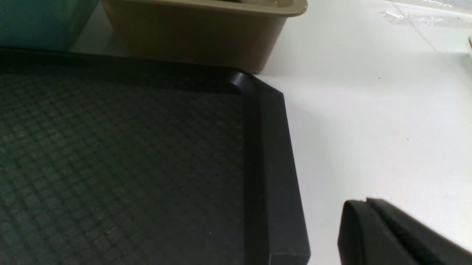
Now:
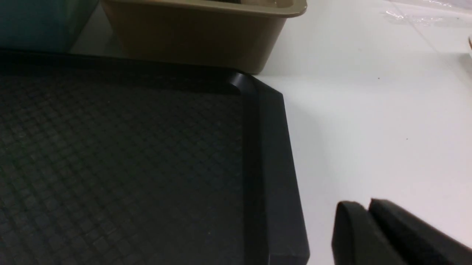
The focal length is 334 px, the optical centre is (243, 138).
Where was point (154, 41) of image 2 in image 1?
[155, 40]
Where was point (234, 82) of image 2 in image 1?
[235, 82]
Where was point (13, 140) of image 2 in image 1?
[13, 138]
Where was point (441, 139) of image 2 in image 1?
[441, 139]
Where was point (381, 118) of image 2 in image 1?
[381, 118]
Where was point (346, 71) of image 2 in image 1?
[346, 71]
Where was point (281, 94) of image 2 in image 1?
[281, 93]
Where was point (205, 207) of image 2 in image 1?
[206, 206]
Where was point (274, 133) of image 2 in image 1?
[274, 133]
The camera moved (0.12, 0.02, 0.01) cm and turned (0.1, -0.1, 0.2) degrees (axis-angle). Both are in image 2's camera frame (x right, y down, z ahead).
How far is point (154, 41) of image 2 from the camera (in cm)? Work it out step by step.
In image 1: (155, 40)
Lens distortion: small
Without the rotation = (155, 40) rotated by (-0.1, 0.1, -0.2) degrees = (155, 41)
Disparity in x = 155 - 154 = 1 px, too small to triangulate
Estimated depth ≈ 36.2 cm
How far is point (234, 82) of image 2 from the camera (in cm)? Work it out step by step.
In image 1: (235, 82)
Lens distortion: small
Without the rotation = (235, 82) rotated by (-0.1, 0.1, -0.2) degrees = (235, 83)
Disparity in x = 235 - 234 = 1 px, too small to triangulate
Estimated depth ≈ 38.3 cm
